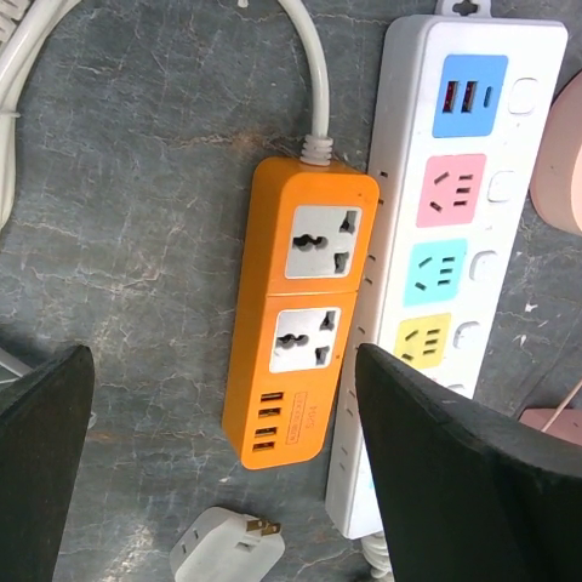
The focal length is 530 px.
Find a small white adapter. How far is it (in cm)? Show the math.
Pixel: (229, 548)
Endpoints: (177, 544), (284, 544)
Size in pixels = 284 - 177 = 107 px
Physical size ~ 6.9 cm
Distance = focal length * physical size / size in pixels = 530 * 6.9 / 107 = 34.2 cm
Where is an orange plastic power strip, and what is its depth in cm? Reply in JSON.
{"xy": [312, 200], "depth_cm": 22.3}
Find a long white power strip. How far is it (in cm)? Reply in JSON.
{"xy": [468, 67], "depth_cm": 22.1}
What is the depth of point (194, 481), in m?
0.312
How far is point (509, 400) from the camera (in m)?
0.380
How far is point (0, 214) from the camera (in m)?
0.195
